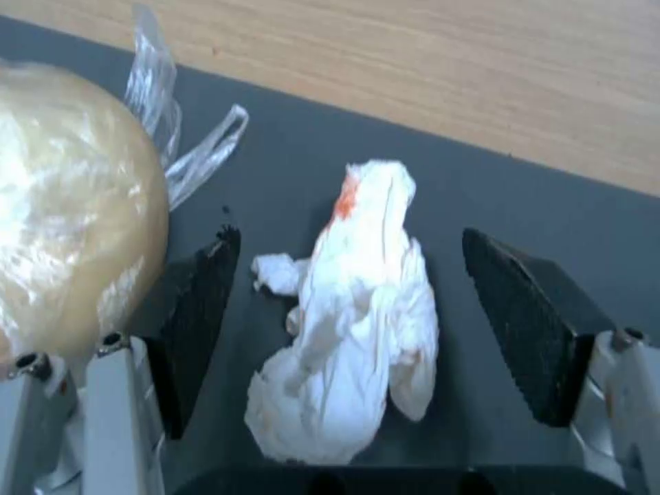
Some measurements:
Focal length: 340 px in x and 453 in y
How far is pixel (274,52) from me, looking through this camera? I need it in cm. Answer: 20.6 cm
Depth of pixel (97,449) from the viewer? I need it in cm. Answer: 5.9 cm
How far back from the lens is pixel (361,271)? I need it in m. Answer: 0.109 m
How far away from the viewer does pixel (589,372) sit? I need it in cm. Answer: 8.0 cm
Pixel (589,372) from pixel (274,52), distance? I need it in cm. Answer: 19.5 cm
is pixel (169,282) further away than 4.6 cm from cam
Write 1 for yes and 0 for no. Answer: 1
